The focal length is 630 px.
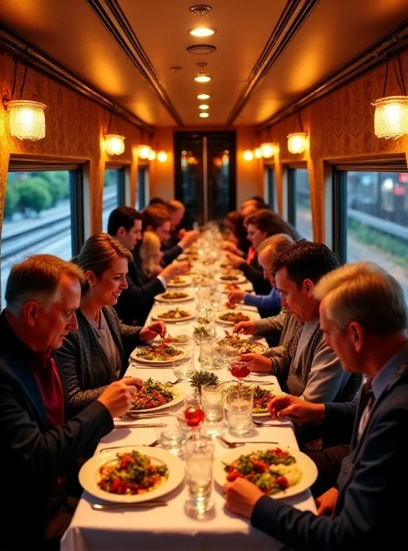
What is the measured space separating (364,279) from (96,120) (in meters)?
5.02

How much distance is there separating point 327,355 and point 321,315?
0.84m

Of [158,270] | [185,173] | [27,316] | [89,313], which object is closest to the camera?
[27,316]

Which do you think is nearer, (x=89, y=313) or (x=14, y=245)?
(x=89, y=313)

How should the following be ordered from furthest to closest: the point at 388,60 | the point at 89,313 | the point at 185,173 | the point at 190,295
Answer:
the point at 185,173 → the point at 190,295 → the point at 388,60 → the point at 89,313

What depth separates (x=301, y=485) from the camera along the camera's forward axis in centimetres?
191

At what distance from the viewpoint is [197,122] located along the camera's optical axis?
34.8 feet

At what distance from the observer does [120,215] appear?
5000 millimetres

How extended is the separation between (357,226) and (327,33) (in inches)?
108

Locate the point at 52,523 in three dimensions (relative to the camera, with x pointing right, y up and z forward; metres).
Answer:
(-0.53, -0.87, 2.21)

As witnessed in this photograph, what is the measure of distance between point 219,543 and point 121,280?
168 cm

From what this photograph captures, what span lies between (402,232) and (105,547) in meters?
3.52

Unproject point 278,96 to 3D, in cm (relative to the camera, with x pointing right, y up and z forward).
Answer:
(77, 186, 650)

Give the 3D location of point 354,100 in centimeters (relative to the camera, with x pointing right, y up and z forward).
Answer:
(114, 132, 476)

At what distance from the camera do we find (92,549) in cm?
178

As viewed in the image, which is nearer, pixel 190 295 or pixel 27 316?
pixel 27 316

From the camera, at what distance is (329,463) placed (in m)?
2.57

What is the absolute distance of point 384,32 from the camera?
356cm

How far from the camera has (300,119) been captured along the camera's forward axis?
712 centimetres

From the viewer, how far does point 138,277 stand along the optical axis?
5488mm

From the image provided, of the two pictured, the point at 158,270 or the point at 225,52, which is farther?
the point at 158,270

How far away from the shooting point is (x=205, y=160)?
1211cm

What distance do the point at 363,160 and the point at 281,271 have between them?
241 centimetres
